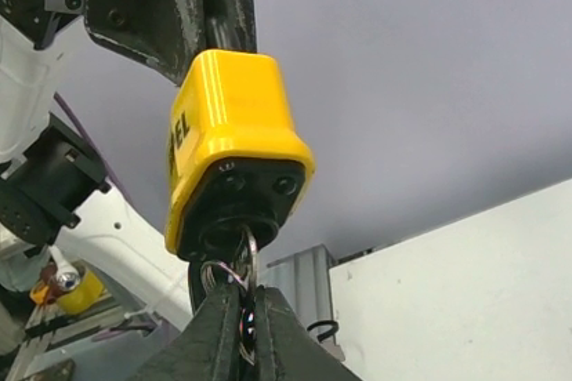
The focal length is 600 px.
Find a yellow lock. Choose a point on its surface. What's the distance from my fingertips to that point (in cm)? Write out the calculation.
Where the fingertips would meet: at (245, 299), depth ~ 14.9 cm
Yellow lock: at (239, 156), depth ~ 13.2 cm
Forward = object depth - fingertip depth = 13.2 - 14.9 = -1.7 cm
Right of the fingertips ~ -0.1 cm
Down from the fingertips ~ -3.3 cm
Distance = sqrt(forward**2 + right**2 + down**2) = sqrt((-1.7)**2 + (-0.1)**2 + (-3.3)**2) = 3.7 cm
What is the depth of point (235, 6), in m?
0.172
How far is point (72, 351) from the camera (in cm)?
97.7
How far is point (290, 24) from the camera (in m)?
0.692
